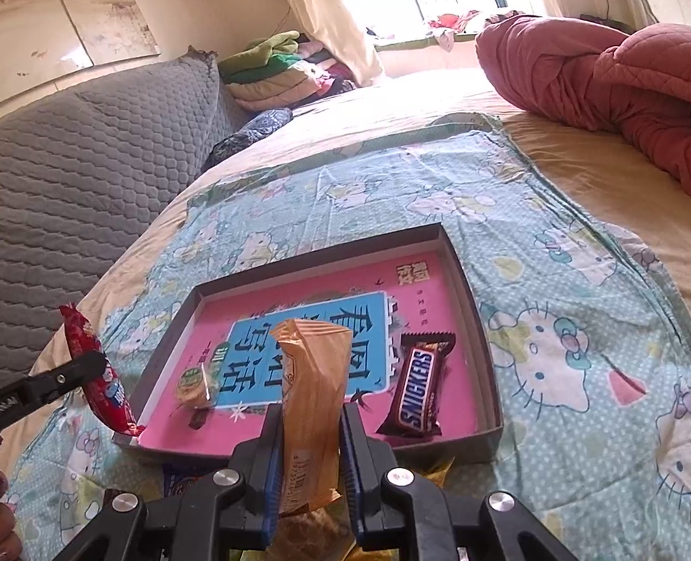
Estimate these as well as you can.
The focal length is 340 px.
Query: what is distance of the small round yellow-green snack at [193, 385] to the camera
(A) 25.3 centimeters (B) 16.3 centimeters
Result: A
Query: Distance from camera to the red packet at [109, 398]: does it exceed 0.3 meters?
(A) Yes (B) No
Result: B
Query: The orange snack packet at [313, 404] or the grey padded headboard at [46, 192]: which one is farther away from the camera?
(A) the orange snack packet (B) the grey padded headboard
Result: B
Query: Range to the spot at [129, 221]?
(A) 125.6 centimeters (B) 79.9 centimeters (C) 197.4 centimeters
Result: B
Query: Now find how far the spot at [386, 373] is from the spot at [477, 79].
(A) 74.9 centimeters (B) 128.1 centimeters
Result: B
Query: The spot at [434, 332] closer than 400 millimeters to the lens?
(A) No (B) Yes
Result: B
